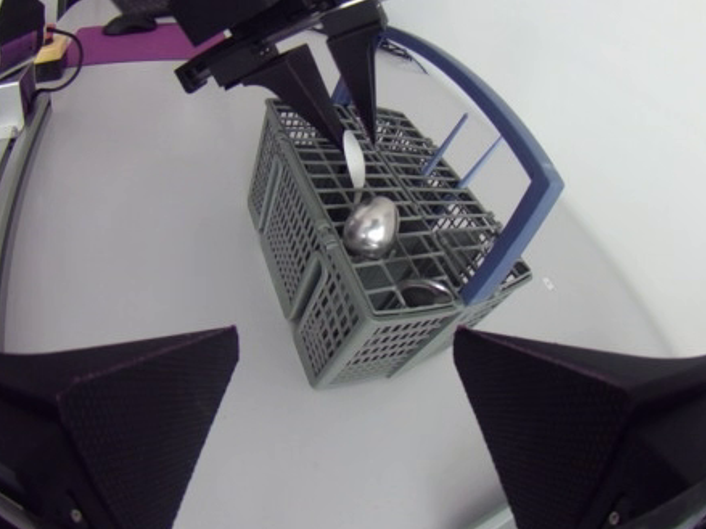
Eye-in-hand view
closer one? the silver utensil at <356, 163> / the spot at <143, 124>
The silver utensil at <356, 163>
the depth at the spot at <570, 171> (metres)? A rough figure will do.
0.66 metres
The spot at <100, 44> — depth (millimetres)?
487 millimetres
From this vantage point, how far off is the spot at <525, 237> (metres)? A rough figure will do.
0.17 metres
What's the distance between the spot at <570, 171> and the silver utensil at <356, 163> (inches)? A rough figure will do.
25 inches
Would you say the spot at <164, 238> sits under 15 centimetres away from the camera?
Nope
